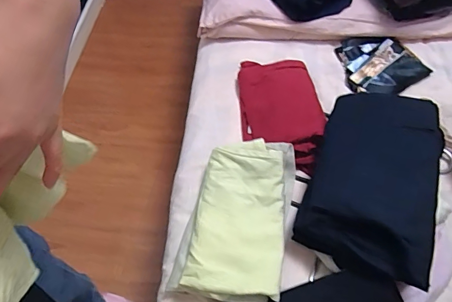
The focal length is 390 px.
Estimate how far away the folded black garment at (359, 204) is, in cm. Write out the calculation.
Edge pixels: (384, 94), (358, 272)
Physical size ~ 30.2 cm
Size in the image = sqrt((384 - 358)**2 + (272 - 94)**2) = 180 px
Depth = focal length * physical size / size in the image = 390 * 30.2 / 180 = 65.4 cm
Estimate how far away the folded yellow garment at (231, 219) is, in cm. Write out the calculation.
Edge pixels: (245, 142), (227, 296)
Physical size ~ 25.9 cm
Size in the image = sqrt((245 - 227)**2 + (296 - 142)**2) = 155 px
Depth = focal length * physical size / size in the image = 390 * 25.9 / 155 = 65.2 cm
